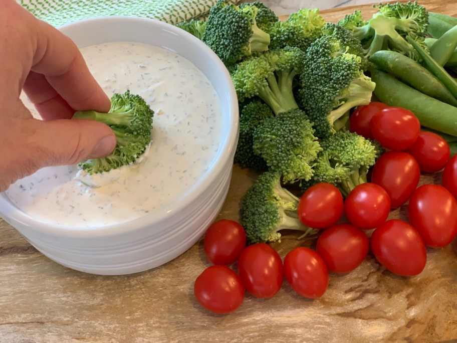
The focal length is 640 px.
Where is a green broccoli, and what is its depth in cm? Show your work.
Pixel: (332, 82)
Edges: (327, 135), (337, 28)
Size in the image = √((337 - 327)² + (135 - 28)²) = 107 px
True size ≈ 5.5 cm
Distance = focal length × true size / size in the image = 640 × 5.5 / 107 = 32.9 cm
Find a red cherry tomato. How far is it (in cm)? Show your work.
Pixel: (396, 176)
Edges: (390, 151), (403, 203)
Size in the image = √((403 - 390)² + (203 - 151)²) = 54 px
True size ≈ 2.7 cm
Distance = focal length × true size / size in the image = 640 × 2.7 / 54 = 32.0 cm
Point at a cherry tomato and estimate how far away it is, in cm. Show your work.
Pixel: (399, 247)
Edges: (379, 226), (421, 271)
Size in the image = √((421 - 379)² + (271 - 226)²) = 62 px
True size ≈ 2.8 cm
Distance = focal length × true size / size in the image = 640 × 2.8 / 62 = 28.9 cm
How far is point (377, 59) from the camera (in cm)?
35.3
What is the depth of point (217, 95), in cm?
31.0
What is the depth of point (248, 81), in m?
0.32
